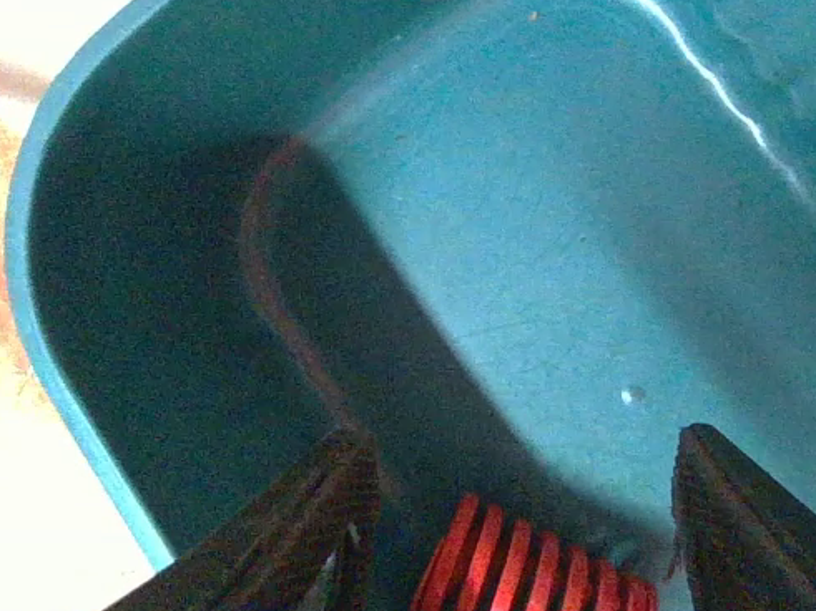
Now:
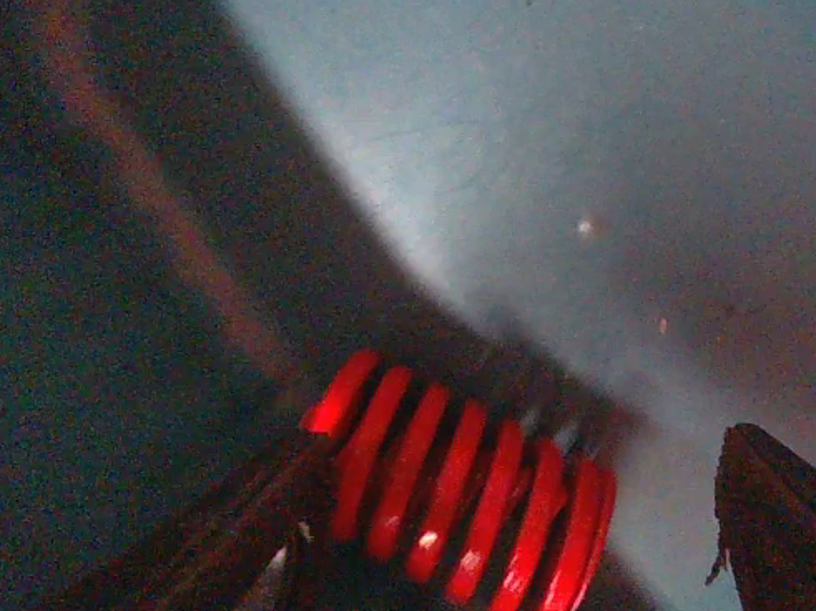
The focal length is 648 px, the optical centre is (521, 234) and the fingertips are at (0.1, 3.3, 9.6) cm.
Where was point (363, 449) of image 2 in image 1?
[477, 570]
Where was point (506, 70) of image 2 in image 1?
[566, 285]
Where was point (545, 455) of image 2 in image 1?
[605, 570]
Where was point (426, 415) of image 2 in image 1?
[518, 542]
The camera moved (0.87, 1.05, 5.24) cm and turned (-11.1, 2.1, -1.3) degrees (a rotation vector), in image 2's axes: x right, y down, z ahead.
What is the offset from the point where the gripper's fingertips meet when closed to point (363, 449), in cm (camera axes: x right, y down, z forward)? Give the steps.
Same point in image 1: (477, 570)
Lens distortion: small
Without the rotation = (477, 570) rotated by (11.1, -2.1, 1.3) degrees = (451, 423)
Shift in x = 451 - 363 = 88 px
Pixels from centre = 451 - 521 = -70 px
Depth = (focal length * move right - pixels from centre * move ahead) / shift = (648 * 0.87 - (-70) * 5.24) / 88 = (563.76 - (-366.8)) / 88 = 930.56 / 88 = 10.6 cm
Right of the camera = (x - centre x) * depth / focal length = (363 - 521) * 10.6 / 648 = -2.6 cm
Down from the camera = (y - centre y) * depth / focal length = (449 - 234) * 10.6 / 648 = 3.5 cm
From the fingertips = (right, down, depth) - fingertips = (-2.6, 3.5, 10.6) - (0.1, 3.3, 9.6) = (-2.7, 0.2, 1.0) cm
Would closing now pinch that exact spot? maybe
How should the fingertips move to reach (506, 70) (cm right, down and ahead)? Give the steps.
Same point in image 1: (566, 285)
Lens distortion: small
Without the rotation = (566, 285) rotated by (11.1, -2.1, 1.3) degrees = (542, 160)
Shift in y = 160 - 70 = 90 px
Pixels from centre = 160 - 234 = -74 px
Depth = (focal length * move down - pixels from centre * move ahead) / shift = (648 * 1.05 - (-74) * 5.24) / 90 = (680.4 - (-387.76)) / 90 = 1068.16 / 90 = 11.9 cm
Right of the camera = (x - centre x) * depth / focal length = (506 - 521) * 11.9 / 648 = -0.3 cm
Down from the camera = (y - centre y) * depth / focal length = (70 - 234) * 11.9 / 648 = -3.0 cm
From the fingertips = (right, down, depth) - fingertips = (-0.3, -3.0, 11.9) - (0.1, 3.3, 9.6) = (-0.4, -6.3, 2.3) cm
Would closing now pinch that exact spot? no
